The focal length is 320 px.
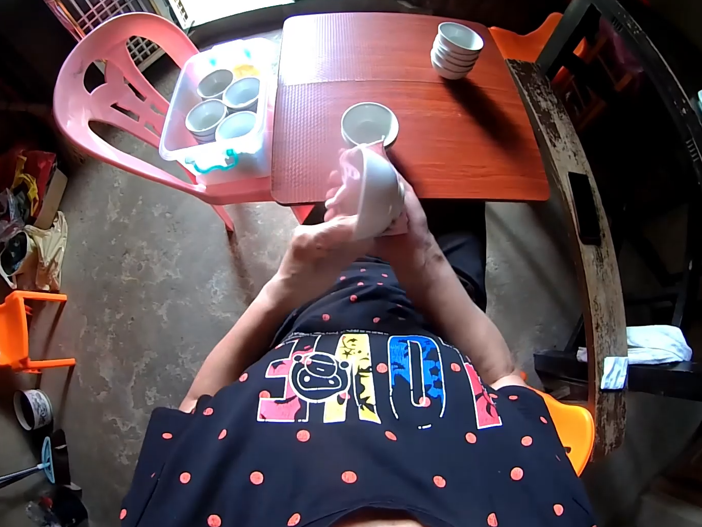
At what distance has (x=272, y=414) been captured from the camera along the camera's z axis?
22.1cm

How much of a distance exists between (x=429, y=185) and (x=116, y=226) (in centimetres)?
134.5

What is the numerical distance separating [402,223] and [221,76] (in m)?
0.647

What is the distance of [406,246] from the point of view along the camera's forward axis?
347mm

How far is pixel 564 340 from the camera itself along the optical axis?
1071mm

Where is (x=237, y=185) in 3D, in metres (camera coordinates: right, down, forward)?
(-0.267, -0.186, 0.694)

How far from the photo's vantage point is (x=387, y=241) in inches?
13.87

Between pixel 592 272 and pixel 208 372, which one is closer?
pixel 208 372

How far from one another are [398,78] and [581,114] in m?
1.292

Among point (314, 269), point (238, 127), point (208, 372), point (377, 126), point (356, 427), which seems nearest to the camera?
point (356, 427)

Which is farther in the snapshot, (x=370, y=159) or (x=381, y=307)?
(x=381, y=307)

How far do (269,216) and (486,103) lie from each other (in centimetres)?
84.4

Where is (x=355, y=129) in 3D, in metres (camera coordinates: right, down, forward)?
(0.009, -0.237, 0.520)

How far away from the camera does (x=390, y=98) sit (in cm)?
60.0

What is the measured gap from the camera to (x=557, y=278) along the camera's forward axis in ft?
3.626

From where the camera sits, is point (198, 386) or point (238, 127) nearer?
point (198, 386)

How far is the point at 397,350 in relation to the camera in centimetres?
27.8

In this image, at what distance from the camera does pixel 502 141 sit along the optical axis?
584 mm

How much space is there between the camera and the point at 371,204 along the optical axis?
28.7 centimetres

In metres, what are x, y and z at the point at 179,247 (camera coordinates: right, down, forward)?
(-0.675, -0.066, 1.107)

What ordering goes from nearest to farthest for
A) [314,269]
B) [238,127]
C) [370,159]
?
1. [370,159]
2. [314,269]
3. [238,127]

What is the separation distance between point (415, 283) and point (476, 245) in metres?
0.321

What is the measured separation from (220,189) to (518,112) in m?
0.738
